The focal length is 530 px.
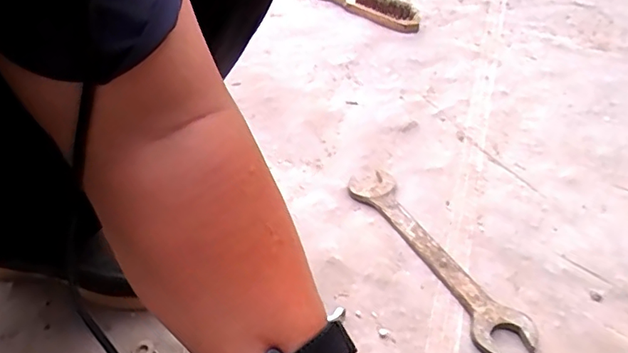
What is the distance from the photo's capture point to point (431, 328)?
20.78 inches

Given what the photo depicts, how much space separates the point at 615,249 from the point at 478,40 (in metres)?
0.47

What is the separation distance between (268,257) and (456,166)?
47.9 centimetres

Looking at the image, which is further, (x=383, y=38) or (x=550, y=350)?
(x=383, y=38)

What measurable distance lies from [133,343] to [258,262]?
1.032 ft

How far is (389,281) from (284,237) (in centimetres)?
31.2

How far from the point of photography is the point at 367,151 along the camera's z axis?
72.1cm

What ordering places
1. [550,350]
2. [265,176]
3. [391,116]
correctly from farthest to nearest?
1. [391,116]
2. [550,350]
3. [265,176]

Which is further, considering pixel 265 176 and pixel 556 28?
pixel 556 28

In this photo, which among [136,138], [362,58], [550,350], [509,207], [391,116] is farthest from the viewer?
[362,58]

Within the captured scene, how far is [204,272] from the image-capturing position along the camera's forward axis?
263mm

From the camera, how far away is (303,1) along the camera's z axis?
3.527 feet

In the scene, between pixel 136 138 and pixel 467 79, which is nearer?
pixel 136 138

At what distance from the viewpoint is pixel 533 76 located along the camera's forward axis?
85.5cm

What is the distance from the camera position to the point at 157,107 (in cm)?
25.3

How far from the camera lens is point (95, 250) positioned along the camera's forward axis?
521 mm

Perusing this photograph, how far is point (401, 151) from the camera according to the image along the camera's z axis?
2.378ft

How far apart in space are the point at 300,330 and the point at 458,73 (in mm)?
670

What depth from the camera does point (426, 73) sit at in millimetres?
861

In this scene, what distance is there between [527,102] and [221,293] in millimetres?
648

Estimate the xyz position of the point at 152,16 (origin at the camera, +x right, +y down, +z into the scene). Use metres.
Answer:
(-0.069, -0.069, 0.228)

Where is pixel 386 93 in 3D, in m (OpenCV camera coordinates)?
(0.109, -0.125, 0.810)

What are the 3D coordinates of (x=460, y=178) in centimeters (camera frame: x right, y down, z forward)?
(18.6, 0.2, 68.5)
